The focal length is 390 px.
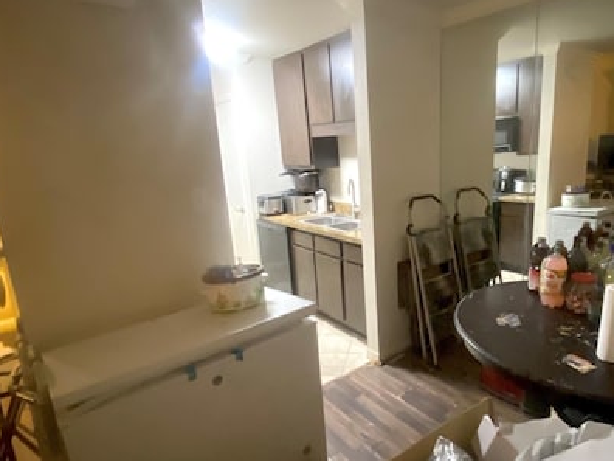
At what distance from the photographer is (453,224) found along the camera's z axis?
104 inches

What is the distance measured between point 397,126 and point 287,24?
1.04 meters

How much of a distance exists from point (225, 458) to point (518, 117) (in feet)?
8.08

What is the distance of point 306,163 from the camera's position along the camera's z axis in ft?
11.4

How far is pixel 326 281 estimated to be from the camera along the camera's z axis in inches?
123

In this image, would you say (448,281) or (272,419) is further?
(448,281)

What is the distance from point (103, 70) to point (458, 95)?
6.61 ft

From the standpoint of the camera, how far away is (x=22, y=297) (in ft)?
5.33

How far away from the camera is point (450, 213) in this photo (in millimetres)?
2698

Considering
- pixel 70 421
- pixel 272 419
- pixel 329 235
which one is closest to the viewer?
pixel 70 421

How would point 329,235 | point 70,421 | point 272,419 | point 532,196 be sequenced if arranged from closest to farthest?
point 70,421 → point 272,419 → point 532,196 → point 329,235

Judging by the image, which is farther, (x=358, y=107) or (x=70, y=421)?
(x=358, y=107)

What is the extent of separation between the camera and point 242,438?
153cm

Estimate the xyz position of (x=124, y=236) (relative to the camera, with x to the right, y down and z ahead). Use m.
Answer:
(-0.71, 0.03, 1.77)

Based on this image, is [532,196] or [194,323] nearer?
[194,323]

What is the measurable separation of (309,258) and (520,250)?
166 cm

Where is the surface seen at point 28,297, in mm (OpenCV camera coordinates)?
(-976, 248, 1638)

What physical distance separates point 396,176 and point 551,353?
157 cm

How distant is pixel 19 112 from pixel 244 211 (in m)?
2.84

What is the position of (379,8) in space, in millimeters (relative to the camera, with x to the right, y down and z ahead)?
(431, -1245, 2184)

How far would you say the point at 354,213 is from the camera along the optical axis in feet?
11.8

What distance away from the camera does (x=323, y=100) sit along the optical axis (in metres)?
3.04

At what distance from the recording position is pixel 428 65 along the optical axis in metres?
2.45
